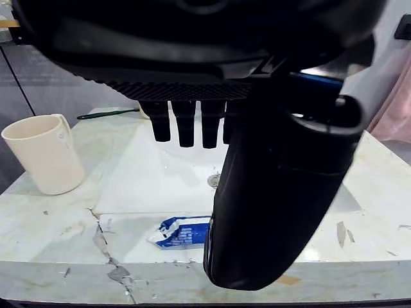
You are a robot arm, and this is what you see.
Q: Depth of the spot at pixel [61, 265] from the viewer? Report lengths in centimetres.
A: 24.2 cm
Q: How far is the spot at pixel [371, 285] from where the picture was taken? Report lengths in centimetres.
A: 27.5 cm
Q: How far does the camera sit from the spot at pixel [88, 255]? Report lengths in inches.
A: 9.8 in
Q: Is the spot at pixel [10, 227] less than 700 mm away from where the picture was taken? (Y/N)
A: Y
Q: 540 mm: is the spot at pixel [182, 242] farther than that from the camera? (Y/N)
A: N
